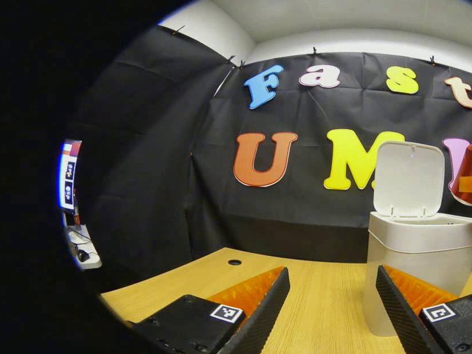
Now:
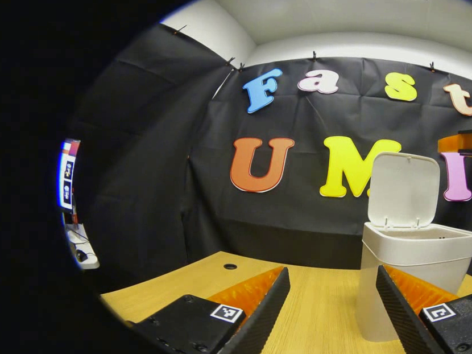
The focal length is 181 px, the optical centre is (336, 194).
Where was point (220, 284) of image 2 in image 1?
[221, 283]
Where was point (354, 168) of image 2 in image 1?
[357, 160]
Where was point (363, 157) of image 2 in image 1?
[367, 149]
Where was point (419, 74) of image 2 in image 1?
[420, 67]
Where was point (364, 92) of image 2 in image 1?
[365, 86]
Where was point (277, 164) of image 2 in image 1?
[281, 158]
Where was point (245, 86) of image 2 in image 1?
[246, 83]
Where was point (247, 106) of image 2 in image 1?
[248, 102]
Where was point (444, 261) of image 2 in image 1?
[453, 248]
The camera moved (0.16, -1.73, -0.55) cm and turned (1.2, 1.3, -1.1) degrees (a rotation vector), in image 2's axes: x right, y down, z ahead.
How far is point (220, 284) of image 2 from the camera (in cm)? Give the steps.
Same point in image 1: (221, 283)
Lens distortion: too large to triangulate
Depth by eye ≈ 39.5 cm
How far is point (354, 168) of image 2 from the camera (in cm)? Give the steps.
Same point in image 1: (357, 160)
Lens distortion: too large to triangulate
Depth by eye ≈ 75.3 cm
